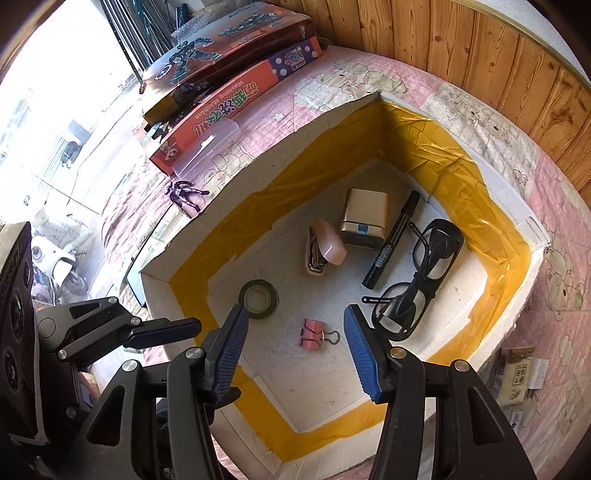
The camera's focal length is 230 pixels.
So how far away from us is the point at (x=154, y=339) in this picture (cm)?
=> 11.9 cm
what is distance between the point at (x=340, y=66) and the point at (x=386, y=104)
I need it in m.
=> 0.311 m
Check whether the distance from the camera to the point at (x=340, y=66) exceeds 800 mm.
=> No
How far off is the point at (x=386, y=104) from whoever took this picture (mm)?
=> 180 mm
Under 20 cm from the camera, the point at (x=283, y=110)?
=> No
